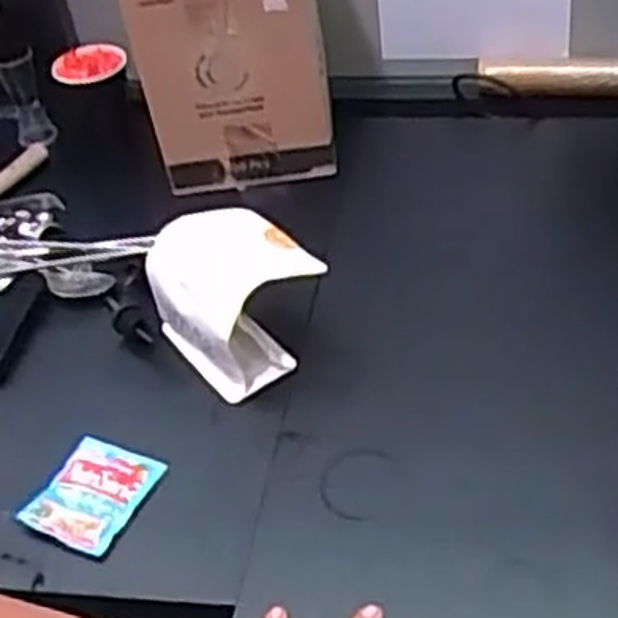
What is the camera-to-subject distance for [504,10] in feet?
3.623

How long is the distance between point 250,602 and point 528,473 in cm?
21.2

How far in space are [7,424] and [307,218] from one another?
1.137 ft

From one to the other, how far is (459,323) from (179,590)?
1.030ft

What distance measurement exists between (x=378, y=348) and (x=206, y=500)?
191mm

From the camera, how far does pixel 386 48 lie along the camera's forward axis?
1.164 meters

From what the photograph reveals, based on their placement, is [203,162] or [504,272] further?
[203,162]

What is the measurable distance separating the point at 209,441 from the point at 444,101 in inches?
20.86

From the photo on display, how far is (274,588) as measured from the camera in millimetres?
698

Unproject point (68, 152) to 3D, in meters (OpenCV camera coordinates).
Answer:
(-0.274, -0.180, 1.183)

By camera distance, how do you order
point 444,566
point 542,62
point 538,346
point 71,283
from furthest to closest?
point 542,62 > point 71,283 > point 538,346 > point 444,566

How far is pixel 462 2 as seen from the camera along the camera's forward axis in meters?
1.111

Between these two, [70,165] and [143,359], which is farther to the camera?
[70,165]

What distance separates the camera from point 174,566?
73.4 centimetres

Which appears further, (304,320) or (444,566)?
(304,320)

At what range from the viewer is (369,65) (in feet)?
3.880

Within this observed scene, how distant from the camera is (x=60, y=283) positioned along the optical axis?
967 mm

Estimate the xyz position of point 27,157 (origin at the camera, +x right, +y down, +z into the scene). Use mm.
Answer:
(-300, -163, 1109)

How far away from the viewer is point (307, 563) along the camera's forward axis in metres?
0.711

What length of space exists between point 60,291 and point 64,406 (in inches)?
5.61

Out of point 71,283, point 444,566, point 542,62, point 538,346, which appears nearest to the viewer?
point 444,566

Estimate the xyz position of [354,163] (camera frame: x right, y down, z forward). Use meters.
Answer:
(0.050, -0.157, 1.100)

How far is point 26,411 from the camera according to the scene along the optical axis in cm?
87.4
